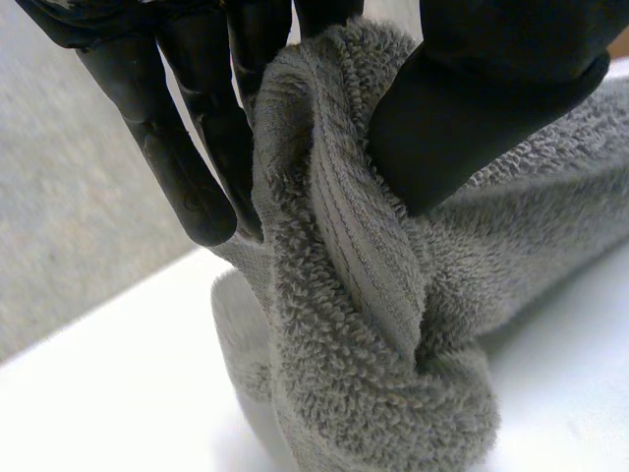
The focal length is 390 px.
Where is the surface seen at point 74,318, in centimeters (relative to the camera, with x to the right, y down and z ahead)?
(-37.0, 12.1, 58.7)

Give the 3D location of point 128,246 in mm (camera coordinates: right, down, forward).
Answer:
(-302, 11, 620)

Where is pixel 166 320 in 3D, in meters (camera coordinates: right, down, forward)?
(-0.186, 0.101, 0.480)

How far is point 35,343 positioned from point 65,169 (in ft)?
0.857

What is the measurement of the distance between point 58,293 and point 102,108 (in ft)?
0.946

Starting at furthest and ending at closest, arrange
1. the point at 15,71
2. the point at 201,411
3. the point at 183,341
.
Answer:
the point at 15,71
the point at 183,341
the point at 201,411

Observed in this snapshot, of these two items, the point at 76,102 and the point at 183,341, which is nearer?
the point at 183,341

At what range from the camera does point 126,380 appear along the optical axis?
397 mm

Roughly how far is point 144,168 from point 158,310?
0.245m

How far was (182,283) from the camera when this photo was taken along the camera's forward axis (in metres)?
0.560

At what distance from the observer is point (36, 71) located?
1.773 ft

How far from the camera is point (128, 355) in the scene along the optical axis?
43.8cm

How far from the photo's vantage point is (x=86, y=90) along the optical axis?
1.879 feet

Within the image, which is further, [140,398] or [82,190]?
[82,190]

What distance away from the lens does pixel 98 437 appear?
1.099ft

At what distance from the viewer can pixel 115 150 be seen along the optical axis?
1.966 feet

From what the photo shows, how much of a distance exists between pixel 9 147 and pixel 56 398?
353mm

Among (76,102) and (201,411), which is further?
(76,102)

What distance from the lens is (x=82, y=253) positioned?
0.587 metres

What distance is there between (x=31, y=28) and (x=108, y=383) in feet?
1.636

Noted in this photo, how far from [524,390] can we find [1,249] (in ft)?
2.134

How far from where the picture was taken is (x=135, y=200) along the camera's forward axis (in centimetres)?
62.0

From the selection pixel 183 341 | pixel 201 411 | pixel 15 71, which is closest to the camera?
pixel 201 411
